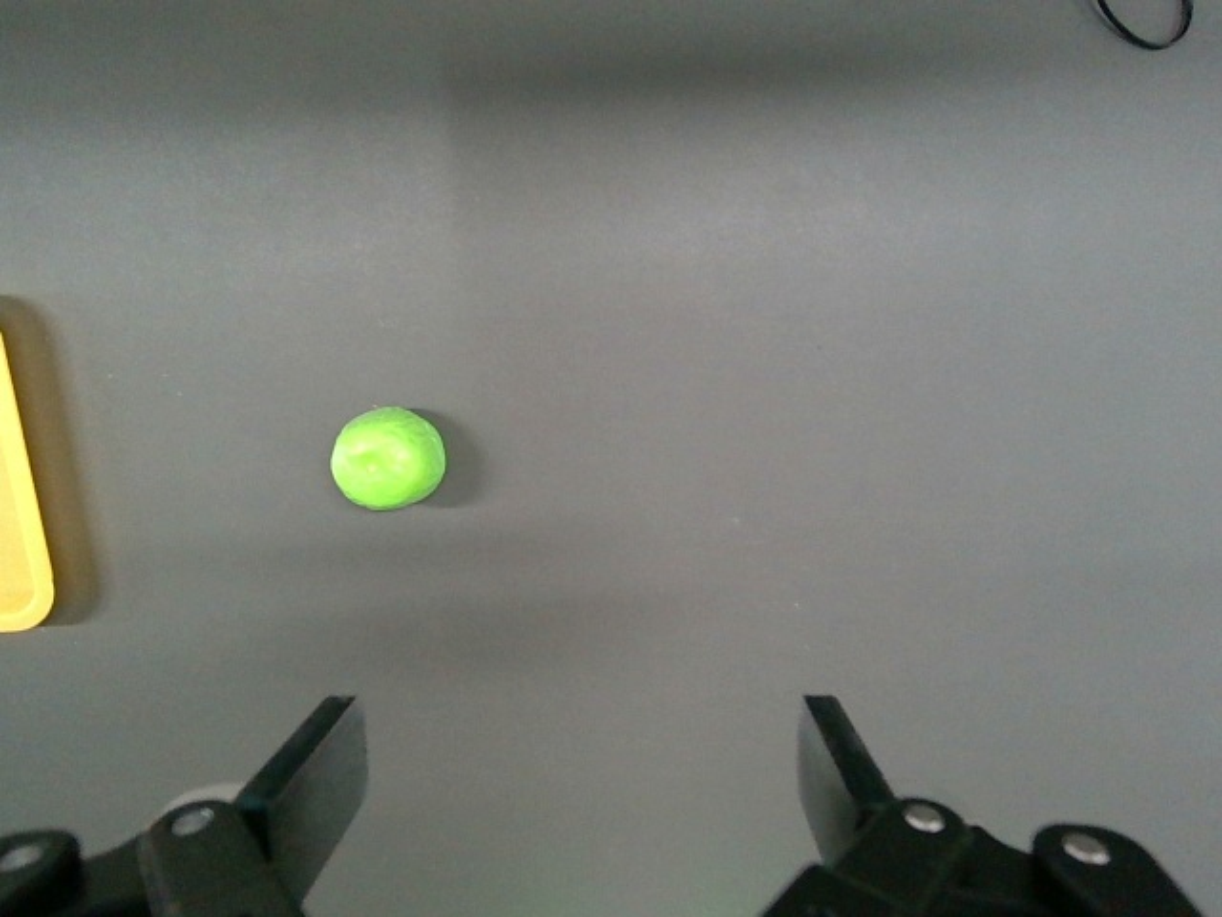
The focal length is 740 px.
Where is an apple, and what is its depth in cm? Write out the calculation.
Location: (390, 461)
Opposite edges: (331, 459), (447, 459)
Apparent size = 447 - 331 = 116 px
Real size ~ 8.1 cm
Distance from the camera = focal length * real size / apparent size = 740 * 8.1 / 116 = 51.7 cm
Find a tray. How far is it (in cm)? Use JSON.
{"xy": [21, 556], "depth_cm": 59.1}
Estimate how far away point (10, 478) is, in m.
0.579
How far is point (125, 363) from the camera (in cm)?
56.4
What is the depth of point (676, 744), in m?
0.621
